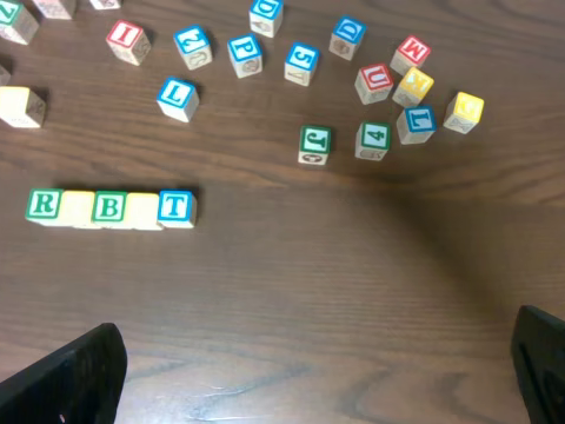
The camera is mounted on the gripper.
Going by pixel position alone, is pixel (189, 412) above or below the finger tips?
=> Below.
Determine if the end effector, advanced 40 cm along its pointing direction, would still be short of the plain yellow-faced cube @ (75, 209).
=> No.
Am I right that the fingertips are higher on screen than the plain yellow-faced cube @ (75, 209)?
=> No.
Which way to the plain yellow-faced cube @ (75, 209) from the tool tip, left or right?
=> left
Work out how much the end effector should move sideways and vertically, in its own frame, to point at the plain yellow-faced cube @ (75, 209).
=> Left by 22.0 cm; down by 7.6 cm.
